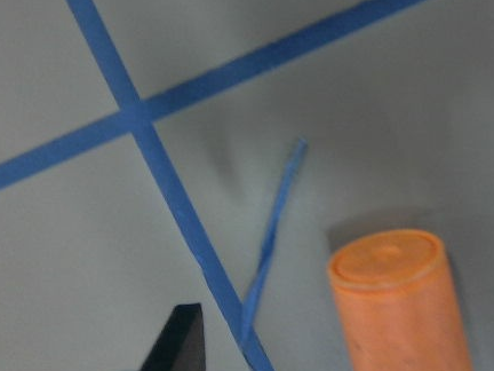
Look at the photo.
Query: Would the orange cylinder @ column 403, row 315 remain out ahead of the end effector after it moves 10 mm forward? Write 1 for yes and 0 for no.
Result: 1
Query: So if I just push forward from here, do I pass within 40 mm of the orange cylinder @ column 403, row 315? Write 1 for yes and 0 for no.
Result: 1
